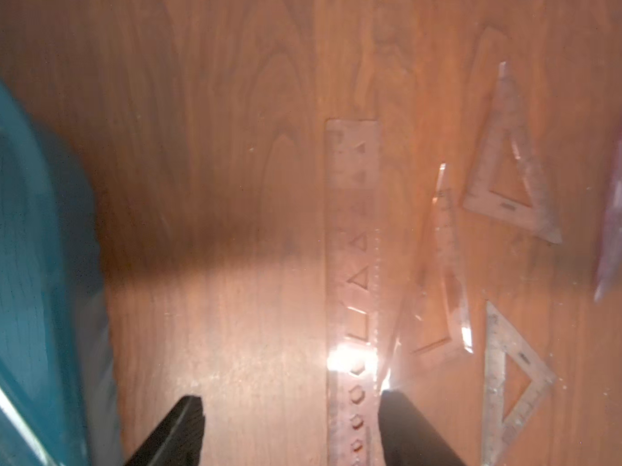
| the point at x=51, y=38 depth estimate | 5 in |
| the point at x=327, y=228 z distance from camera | 7 in |
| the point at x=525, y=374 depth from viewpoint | 9 in |
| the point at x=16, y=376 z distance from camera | 5 in |
